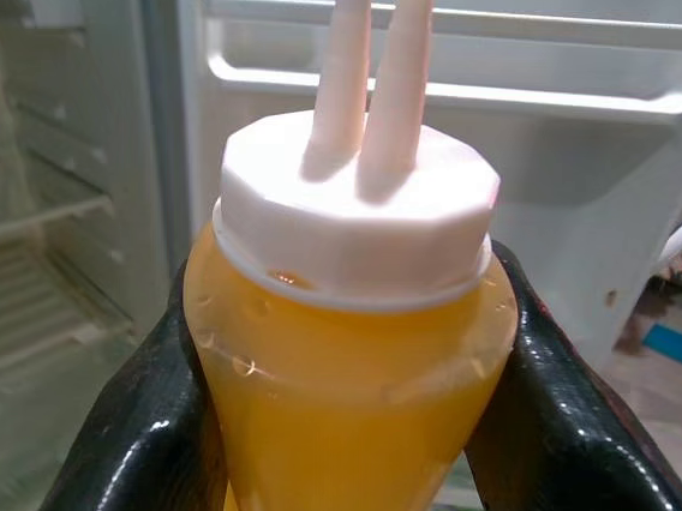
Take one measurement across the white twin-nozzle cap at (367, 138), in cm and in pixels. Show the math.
Physical size ≈ 3.3 cm
Edges: (249, 125), (476, 151)
Apparent size = √((476 - 249)² + (151 - 125)²) = 228 px
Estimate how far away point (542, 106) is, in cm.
32.0
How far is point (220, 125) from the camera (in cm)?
35.8
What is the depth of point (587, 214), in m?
0.367
